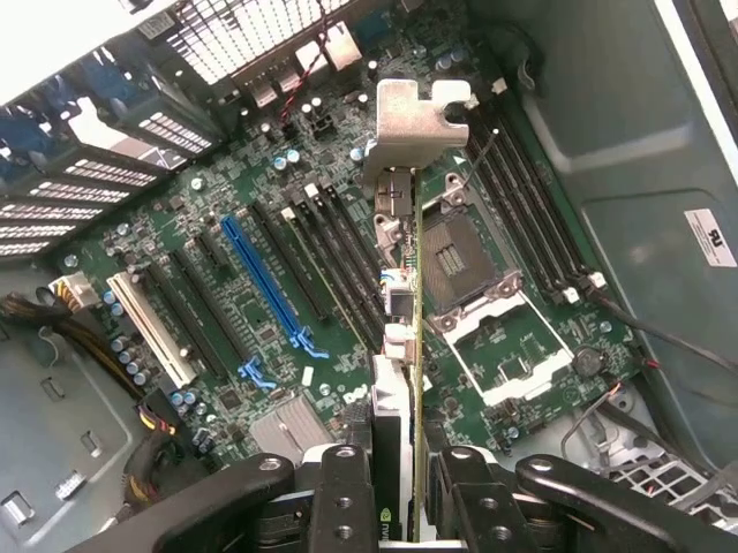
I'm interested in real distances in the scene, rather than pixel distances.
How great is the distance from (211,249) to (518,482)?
0.802 feet

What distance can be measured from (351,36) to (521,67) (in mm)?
106

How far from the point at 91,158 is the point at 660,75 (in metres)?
0.254

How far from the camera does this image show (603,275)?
0.320 meters

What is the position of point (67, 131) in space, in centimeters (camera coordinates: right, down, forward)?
(-12.8, -6.4, 19.1)

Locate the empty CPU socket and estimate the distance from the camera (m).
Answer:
(474, 270), 0.313 m

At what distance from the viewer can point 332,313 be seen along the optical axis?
1.030 ft

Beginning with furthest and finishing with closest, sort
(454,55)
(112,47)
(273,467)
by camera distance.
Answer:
1. (454,55)
2. (112,47)
3. (273,467)

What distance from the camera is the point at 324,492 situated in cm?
9.1

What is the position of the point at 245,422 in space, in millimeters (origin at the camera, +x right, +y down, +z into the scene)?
(-87, 99, 321)

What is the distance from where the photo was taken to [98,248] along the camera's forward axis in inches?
11.92

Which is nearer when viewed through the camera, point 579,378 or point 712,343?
point 712,343

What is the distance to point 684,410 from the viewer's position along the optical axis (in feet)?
1.063

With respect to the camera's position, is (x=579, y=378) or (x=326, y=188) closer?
(x=326, y=188)

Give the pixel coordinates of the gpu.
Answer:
(398, 346)

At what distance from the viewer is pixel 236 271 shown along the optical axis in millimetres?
308

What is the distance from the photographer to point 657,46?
181mm

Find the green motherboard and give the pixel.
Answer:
(231, 287)

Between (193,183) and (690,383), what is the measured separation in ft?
1.146

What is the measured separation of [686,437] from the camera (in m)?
0.340
